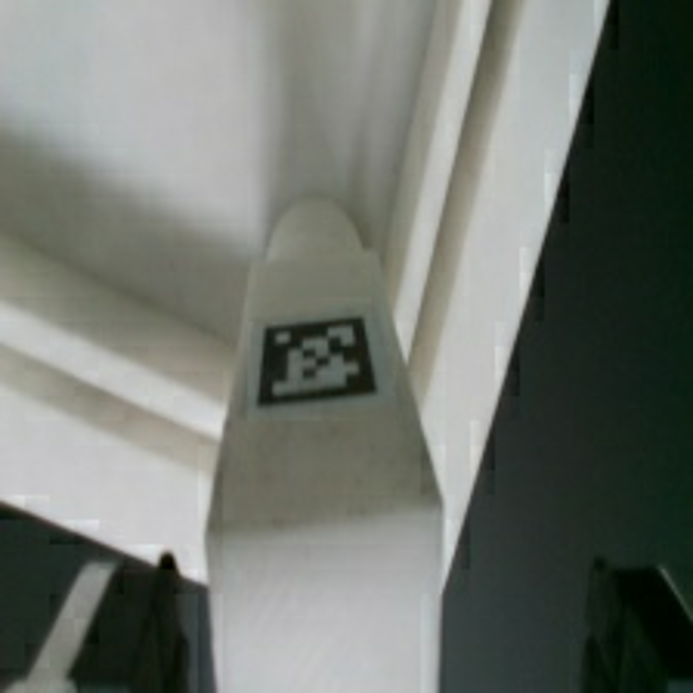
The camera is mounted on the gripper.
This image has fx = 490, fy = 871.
Looking at the surface at (x=654, y=54) and the leg at (x=314, y=465), the one further back is the surface at (x=654, y=54).
From the look of it, the surface at (x=672, y=314) is 17.3 cm from the camera.
Between the surface at (x=156, y=196) and the surface at (x=298, y=344), the one more in the foreground is the surface at (x=298, y=344).
Relative to the camera, the surface at (x=47, y=122) is deeper than the surface at (x=406, y=626) by 7.0 cm.
In this image, the depth of the surface at (x=496, y=431) is roughly 17.7 cm.
